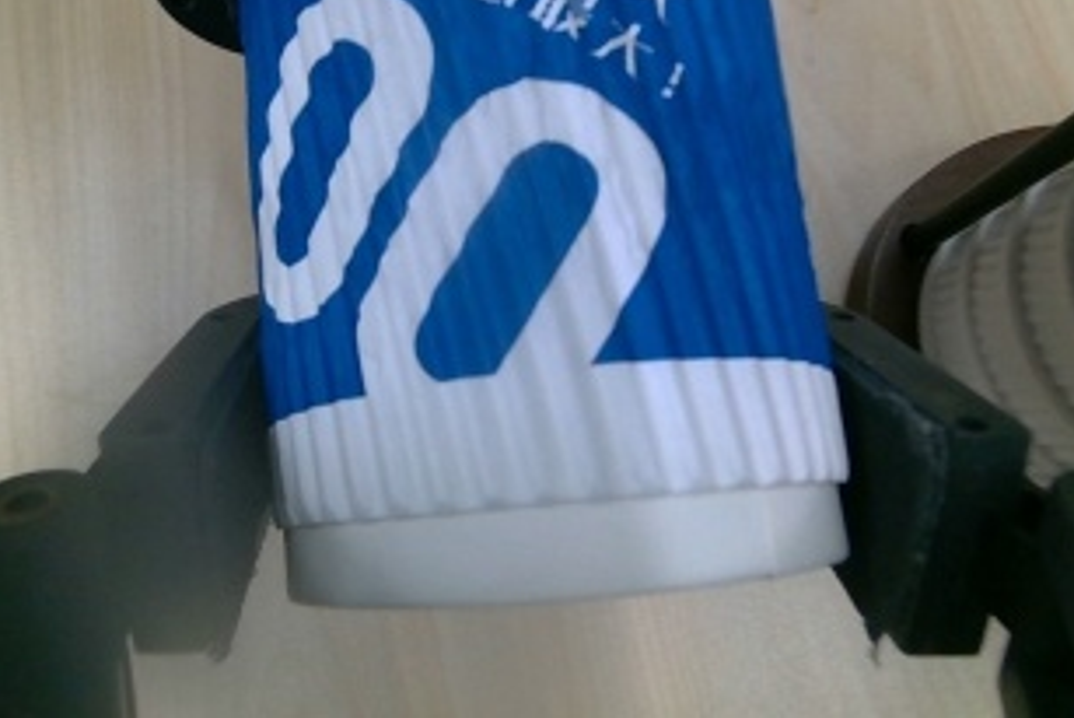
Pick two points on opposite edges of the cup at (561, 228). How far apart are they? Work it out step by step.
True span ~ 5.0 cm
Opposite edges: (260, 249), (798, 212)
Apparent span = sqrt((798 - 260)**2 + (249 - 212)**2) = 539 px
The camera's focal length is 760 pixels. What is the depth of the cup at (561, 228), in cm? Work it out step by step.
Distance from the camera = focal length * true span / apparent span = 760 * 5.0 / 539 = 7.1 cm
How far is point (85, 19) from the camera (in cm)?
22.6
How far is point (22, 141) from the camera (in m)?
0.216
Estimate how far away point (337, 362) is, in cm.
7.2
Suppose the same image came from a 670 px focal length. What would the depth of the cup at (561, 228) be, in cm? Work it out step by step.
Distance from the camera = focal length * true span / apparent span = 670 * 5.0 / 539 = 6.2 cm
